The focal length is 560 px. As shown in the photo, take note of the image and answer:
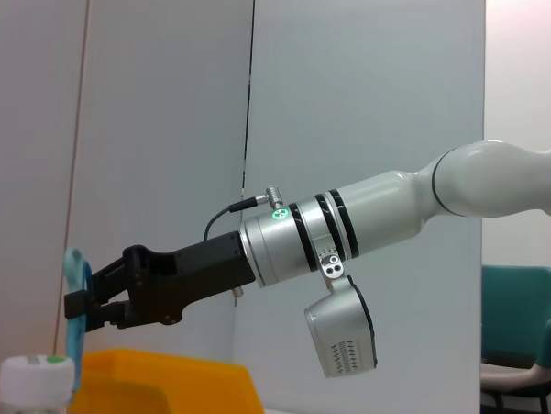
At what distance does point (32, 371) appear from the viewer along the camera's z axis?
0.808ft

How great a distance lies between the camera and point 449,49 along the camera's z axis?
88.3 centimetres

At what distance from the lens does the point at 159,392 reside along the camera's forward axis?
0.479 meters

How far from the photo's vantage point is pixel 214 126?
899 mm

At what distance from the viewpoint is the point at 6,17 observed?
547 millimetres

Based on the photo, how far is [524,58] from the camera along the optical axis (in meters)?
2.517

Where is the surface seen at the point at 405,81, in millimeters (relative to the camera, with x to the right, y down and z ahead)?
(209, -202, 901)

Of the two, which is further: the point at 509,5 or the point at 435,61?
the point at 509,5

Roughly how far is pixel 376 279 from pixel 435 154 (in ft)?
0.707

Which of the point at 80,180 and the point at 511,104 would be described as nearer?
the point at 80,180

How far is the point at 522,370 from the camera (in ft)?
5.117

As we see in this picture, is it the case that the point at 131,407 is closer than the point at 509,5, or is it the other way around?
the point at 131,407

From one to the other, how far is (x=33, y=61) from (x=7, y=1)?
60 mm

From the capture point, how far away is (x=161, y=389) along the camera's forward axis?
0.480 metres

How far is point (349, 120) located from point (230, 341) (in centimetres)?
42.4

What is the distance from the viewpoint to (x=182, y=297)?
42.0 cm

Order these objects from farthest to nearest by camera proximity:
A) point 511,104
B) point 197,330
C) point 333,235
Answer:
point 511,104 → point 197,330 → point 333,235

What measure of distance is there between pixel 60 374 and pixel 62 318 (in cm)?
38.9

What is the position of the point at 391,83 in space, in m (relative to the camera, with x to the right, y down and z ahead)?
(0.188, -0.200, 0.910)

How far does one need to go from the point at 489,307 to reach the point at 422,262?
42.81 inches

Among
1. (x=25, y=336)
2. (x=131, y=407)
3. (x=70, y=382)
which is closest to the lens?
(x=70, y=382)

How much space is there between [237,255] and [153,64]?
43.8cm

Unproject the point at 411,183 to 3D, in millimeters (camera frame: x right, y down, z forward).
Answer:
(100, -18, 414)
